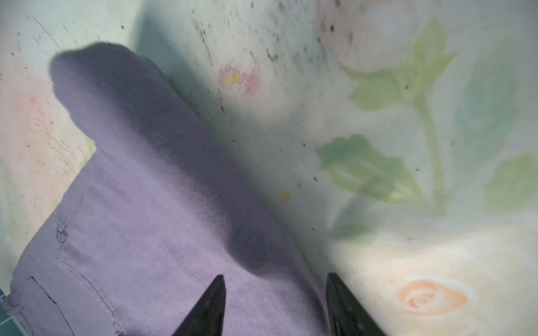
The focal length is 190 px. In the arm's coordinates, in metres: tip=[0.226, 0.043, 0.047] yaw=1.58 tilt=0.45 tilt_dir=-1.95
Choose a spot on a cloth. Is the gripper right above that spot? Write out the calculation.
Cloth: pixel (161, 219)
Where the gripper would land: (292, 240)
Gap right in the image ≈ -0.096 m
Gap up in the image ≈ 0.004 m
Image right, in the arm's axes = (cos(yaw), sin(yaw)) = (cos(1.58), sin(1.58)) = (-0.009, 1.000)
Image up, in the arm's axes = (-sin(yaw), cos(yaw)) = (-1.000, -0.009)
Move = gap right × image right + gap up × image up = -0.096 × (-0.009, 1.000) + 0.004 × (-1.000, -0.009) = (-0.003, -0.096) m
New position = tip + move = (0.226, 0.043) + (-0.003, -0.096) = (0.223, -0.053) m
Distance to move = √((-0.003)² + (-0.096)²) = 0.096 m
Lined up (within 0.02 m)? 0.096 ≥ 0.02, so no
